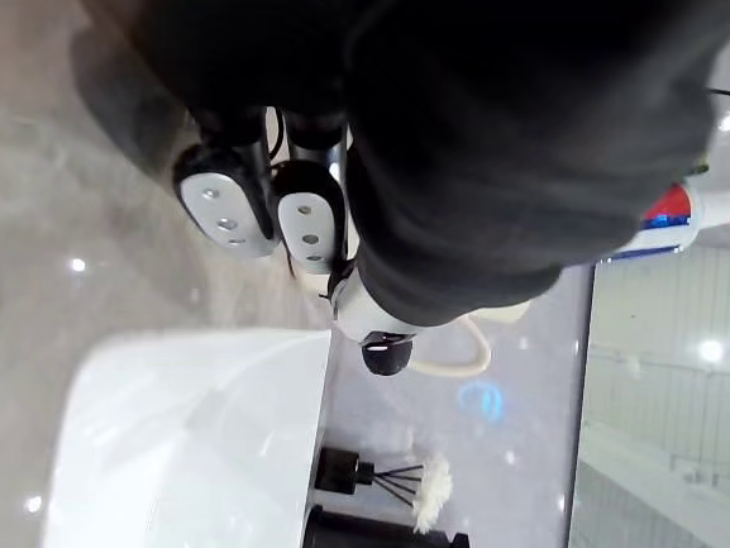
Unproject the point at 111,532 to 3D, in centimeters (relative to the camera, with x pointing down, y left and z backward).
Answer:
(14.2, 13.9, -21.0)

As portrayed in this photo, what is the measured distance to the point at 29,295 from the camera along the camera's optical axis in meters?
0.10

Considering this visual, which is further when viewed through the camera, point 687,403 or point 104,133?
point 687,403

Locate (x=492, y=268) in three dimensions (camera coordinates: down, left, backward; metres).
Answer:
(-0.001, -0.028, -0.080)

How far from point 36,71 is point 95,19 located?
19mm

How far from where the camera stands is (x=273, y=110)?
4.57 inches

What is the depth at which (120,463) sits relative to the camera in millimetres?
191

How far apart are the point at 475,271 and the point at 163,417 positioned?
0.706 feet

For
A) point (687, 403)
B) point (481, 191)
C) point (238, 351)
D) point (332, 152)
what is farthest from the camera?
point (687, 403)

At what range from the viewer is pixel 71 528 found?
16.7cm

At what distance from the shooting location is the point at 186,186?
0.09m

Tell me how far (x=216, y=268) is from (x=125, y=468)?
117 millimetres

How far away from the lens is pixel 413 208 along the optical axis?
73mm

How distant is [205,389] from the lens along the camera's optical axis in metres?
0.29

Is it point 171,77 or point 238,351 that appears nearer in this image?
point 171,77

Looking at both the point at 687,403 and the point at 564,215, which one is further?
the point at 687,403

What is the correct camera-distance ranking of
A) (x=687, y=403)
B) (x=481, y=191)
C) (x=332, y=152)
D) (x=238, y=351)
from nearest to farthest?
(x=481, y=191) → (x=332, y=152) → (x=238, y=351) → (x=687, y=403)

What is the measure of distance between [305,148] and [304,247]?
0.092ft

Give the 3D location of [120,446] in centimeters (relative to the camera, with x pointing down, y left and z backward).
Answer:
(8.2, 11.6, -18.4)

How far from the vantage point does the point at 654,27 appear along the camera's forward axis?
42mm

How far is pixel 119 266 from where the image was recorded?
0.401ft

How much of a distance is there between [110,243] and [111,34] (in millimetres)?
55

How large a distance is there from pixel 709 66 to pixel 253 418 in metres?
0.38
